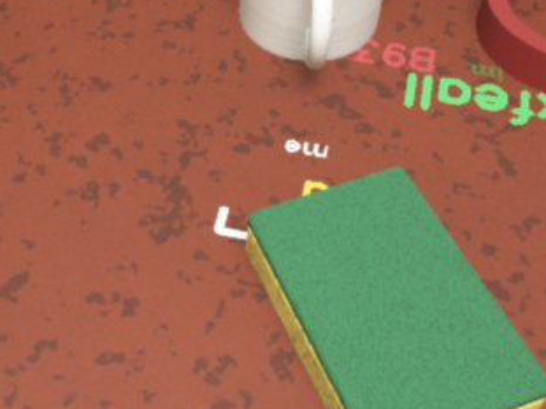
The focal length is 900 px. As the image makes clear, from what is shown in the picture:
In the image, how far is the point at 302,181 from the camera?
42.8 cm

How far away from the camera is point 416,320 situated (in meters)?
0.356

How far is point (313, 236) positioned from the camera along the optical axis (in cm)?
37.6

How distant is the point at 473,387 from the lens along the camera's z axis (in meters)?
0.341

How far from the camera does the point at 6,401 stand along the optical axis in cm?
35.0

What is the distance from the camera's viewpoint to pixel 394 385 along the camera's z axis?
1.111ft
